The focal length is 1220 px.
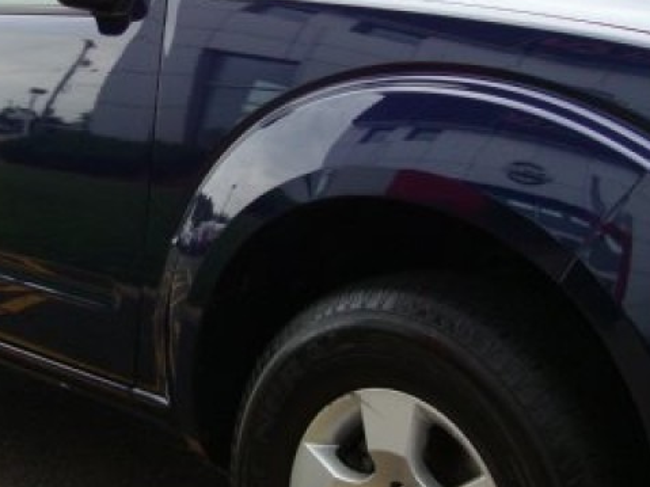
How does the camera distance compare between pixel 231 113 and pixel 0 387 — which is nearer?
pixel 231 113

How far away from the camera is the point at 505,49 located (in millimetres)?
2061

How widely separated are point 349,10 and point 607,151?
615mm

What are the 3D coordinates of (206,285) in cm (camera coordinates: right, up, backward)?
(-23, -8, -241)

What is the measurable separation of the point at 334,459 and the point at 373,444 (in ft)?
0.37

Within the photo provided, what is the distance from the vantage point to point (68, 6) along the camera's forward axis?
2713 millimetres

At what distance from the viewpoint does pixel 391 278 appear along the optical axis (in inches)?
88.3

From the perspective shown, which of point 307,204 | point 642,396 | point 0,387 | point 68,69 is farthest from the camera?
point 0,387

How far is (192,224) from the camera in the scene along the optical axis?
244 cm

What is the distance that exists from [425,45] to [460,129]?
0.19m

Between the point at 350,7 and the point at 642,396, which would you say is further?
the point at 350,7

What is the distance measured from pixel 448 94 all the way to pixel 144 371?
0.97 metres

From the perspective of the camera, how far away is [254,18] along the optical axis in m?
2.40

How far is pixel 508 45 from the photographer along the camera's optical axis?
2.06m

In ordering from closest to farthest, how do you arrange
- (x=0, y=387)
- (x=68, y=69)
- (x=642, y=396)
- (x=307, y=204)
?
(x=642, y=396) < (x=307, y=204) < (x=68, y=69) < (x=0, y=387)

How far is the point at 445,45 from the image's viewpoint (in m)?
2.13

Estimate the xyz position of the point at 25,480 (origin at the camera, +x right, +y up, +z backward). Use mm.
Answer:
(-902, -717, -3616)

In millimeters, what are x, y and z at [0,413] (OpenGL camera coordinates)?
(-1146, -602, -4238)

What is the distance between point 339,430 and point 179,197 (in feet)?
1.94

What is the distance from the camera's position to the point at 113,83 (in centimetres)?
262

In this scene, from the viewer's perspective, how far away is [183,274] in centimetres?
246

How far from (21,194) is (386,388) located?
3.65 feet

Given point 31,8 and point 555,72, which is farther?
point 31,8
